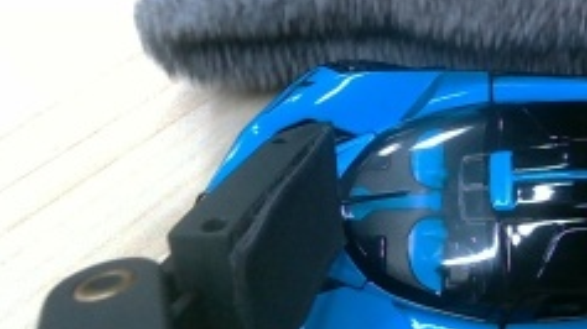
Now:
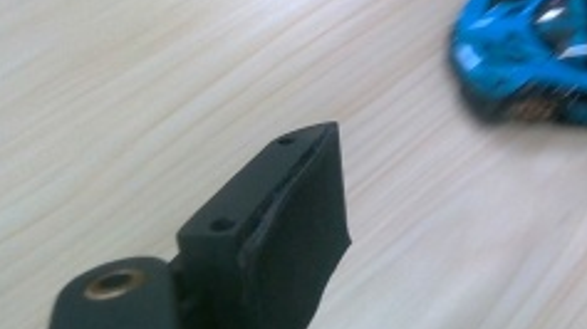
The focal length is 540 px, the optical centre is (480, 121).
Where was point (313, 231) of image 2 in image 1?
on the gripper
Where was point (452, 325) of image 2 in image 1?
out of view
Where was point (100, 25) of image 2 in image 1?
out of view
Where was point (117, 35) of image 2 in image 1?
out of view
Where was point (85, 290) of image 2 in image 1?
on the gripper
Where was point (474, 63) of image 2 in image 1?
hidden
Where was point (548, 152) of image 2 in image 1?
out of view
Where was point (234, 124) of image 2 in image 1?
out of view
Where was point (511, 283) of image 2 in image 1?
out of view
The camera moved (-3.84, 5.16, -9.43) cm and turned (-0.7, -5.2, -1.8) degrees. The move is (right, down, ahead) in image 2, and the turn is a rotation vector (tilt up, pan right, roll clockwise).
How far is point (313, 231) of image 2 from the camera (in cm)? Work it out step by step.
In image 1: it moves with the camera, so can't triangulate
Depth ≈ 8.1 cm
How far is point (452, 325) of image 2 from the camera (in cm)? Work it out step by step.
In image 1: out of view, so can't triangulate
Depth ≈ 17.2 cm
